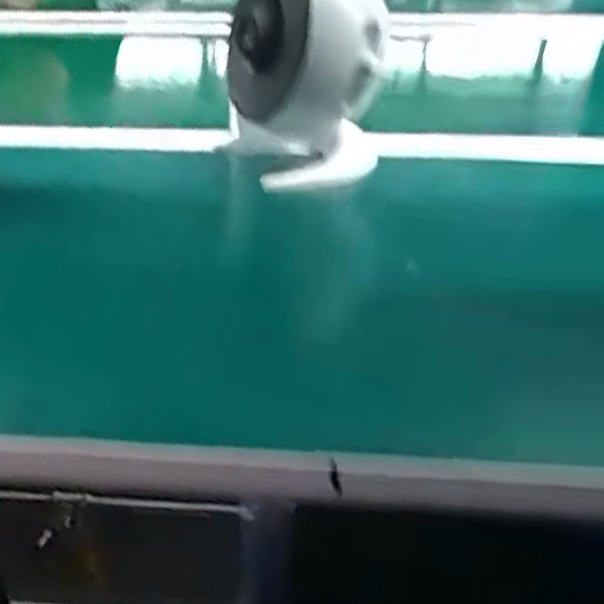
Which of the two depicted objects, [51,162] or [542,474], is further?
[51,162]

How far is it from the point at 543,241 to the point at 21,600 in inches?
35.75

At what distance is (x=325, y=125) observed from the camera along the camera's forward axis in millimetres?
557

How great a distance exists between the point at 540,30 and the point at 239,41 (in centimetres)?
63.1

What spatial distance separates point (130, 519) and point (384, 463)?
0.867 meters

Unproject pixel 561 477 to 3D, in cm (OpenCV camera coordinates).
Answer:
(9.0, 6.2, 28.0)

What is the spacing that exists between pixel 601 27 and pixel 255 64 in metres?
0.664

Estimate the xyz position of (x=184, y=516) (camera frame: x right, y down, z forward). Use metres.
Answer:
(-0.161, 0.293, 1.056)

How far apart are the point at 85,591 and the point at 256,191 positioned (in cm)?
78.8

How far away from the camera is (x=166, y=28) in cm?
107.1

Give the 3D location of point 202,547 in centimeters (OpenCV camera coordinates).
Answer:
(-13.8, 34.1, 106.9)

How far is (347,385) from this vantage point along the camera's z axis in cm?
55.8

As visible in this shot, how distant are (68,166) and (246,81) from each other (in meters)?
0.141

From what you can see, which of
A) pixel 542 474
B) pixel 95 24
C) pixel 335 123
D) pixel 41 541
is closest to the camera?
pixel 542 474

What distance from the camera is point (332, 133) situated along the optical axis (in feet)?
1.845

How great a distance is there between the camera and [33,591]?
1.071 m

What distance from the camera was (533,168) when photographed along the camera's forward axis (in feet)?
1.896

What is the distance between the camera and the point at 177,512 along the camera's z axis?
105.7 cm

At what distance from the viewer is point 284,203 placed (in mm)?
514

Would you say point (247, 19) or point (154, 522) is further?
point (154, 522)

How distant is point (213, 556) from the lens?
106.8 centimetres

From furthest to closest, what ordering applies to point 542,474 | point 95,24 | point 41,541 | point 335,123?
1. point 95,24
2. point 41,541
3. point 335,123
4. point 542,474
